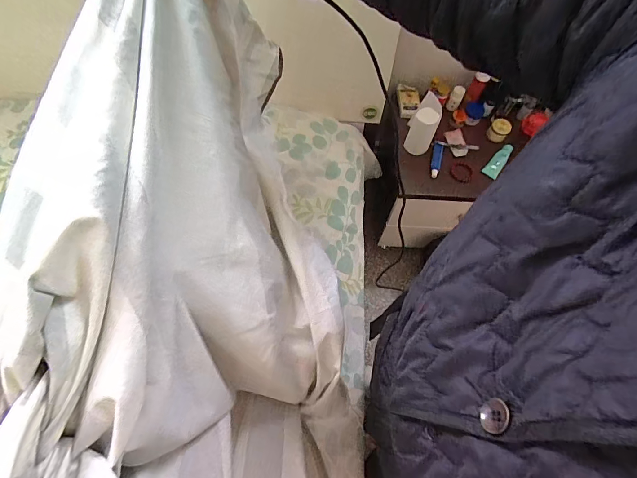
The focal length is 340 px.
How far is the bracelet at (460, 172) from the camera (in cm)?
100.0
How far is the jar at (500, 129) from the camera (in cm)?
103.0
